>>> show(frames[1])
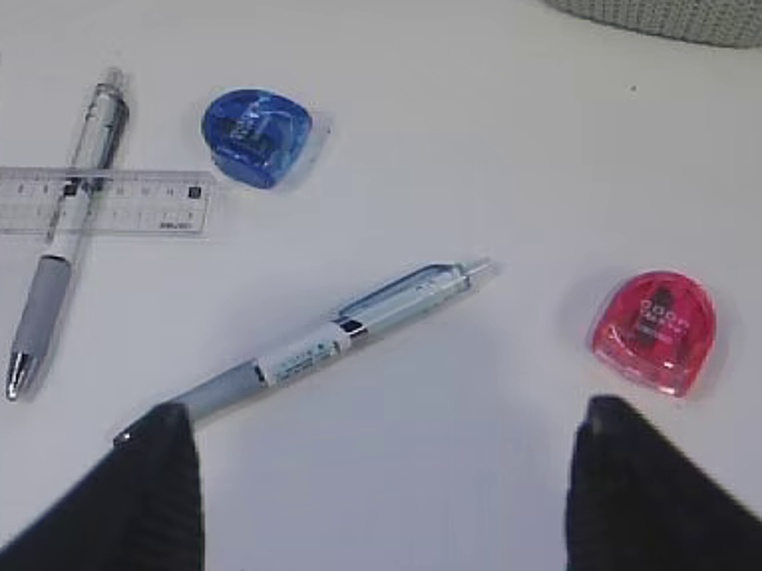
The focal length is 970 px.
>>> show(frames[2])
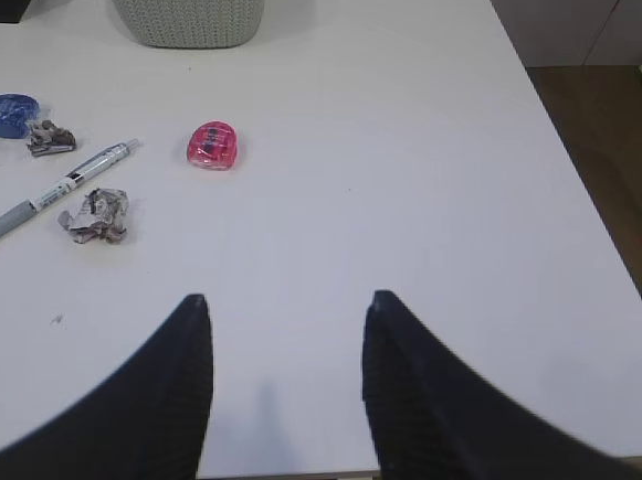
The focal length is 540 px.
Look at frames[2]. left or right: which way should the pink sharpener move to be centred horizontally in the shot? right
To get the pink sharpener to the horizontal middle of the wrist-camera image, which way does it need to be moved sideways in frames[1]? left
